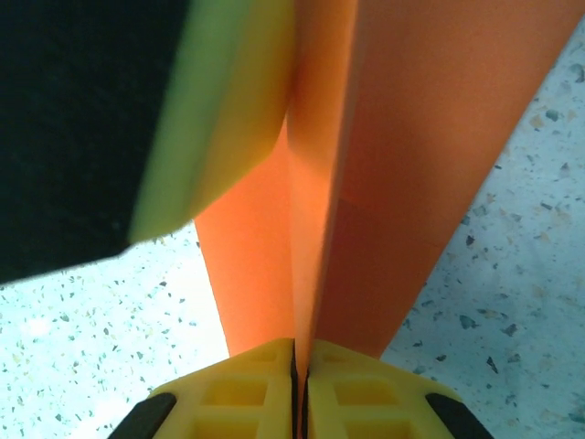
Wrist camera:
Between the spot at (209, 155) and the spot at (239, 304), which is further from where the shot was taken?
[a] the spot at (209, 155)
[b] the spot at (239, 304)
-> b
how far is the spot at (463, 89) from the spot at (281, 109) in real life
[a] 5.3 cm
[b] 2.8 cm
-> a
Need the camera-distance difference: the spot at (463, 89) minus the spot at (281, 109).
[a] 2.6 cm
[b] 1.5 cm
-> a
